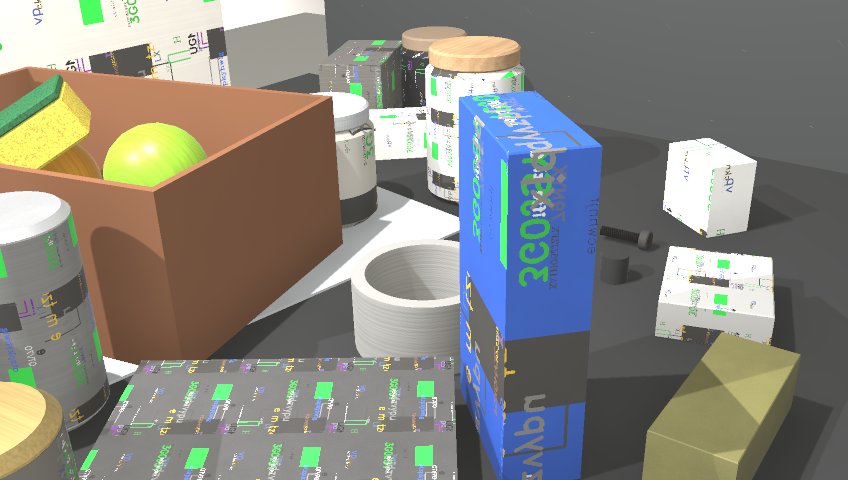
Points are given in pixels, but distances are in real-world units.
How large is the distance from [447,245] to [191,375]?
189 millimetres

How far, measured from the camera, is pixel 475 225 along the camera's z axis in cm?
41.7

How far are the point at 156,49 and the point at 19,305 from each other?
85.5cm

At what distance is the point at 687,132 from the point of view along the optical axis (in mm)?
935

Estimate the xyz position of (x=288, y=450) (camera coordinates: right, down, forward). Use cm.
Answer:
(-6.4, 9.9, 40.2)

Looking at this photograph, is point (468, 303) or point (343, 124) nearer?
point (468, 303)

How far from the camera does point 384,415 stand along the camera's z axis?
425 millimetres

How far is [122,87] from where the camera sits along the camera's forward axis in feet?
2.295

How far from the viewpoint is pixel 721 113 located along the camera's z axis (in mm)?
904

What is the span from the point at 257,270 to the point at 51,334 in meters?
0.156

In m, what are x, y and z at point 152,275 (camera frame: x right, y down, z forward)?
(-0.156, 0.020, 0.491)

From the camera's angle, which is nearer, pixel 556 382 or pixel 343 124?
pixel 556 382

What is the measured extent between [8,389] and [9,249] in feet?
0.523

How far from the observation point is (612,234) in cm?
67.0

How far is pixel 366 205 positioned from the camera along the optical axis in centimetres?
70.6

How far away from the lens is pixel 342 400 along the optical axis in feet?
1.433

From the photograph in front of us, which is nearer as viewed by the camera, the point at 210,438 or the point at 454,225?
the point at 210,438

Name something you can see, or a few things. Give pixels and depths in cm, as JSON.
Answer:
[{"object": "block", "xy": [723, 413], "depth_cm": 41.6}, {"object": "box", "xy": [709, 187], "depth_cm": 66.1}]
